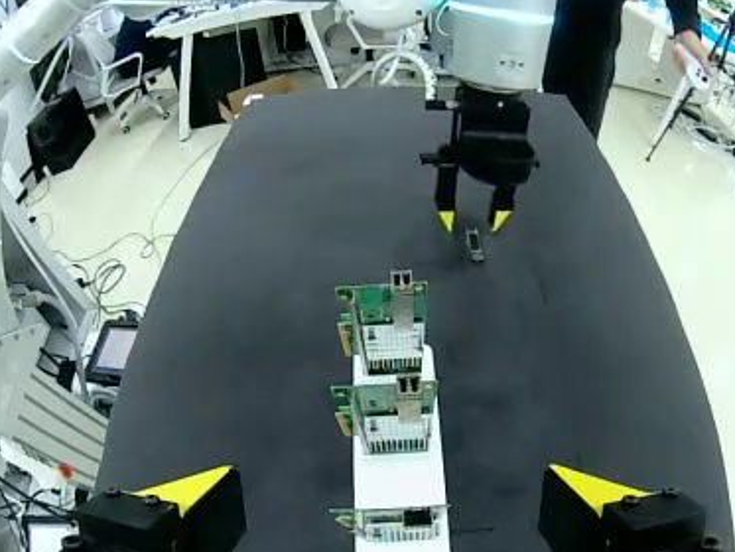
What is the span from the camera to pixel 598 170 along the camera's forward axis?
1.928 ft

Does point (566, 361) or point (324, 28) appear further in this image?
point (324, 28)

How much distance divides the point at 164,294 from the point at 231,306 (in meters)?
0.11

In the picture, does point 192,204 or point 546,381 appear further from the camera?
point 192,204

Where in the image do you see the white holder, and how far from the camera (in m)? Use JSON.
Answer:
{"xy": [395, 549], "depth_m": 0.294}

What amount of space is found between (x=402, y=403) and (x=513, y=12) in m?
0.32

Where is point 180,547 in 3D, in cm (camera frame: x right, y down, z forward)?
(-4.0, 5.3, 6.5)

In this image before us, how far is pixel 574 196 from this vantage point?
21.65 inches

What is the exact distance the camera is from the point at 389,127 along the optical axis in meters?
0.70

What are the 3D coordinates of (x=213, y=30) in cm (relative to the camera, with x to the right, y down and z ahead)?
(-87.6, -139.2, 193.1)

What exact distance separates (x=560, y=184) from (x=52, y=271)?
163.7 cm

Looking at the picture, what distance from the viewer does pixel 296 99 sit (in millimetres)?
808

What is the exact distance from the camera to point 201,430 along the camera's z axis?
382 millimetres

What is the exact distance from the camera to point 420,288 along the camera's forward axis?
28.8 centimetres

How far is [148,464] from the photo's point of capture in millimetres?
360

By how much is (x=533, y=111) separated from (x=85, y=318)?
169.9 cm

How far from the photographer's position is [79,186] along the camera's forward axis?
223.0 centimetres

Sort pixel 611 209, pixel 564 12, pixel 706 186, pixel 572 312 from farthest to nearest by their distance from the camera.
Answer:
pixel 706 186 → pixel 564 12 → pixel 611 209 → pixel 572 312
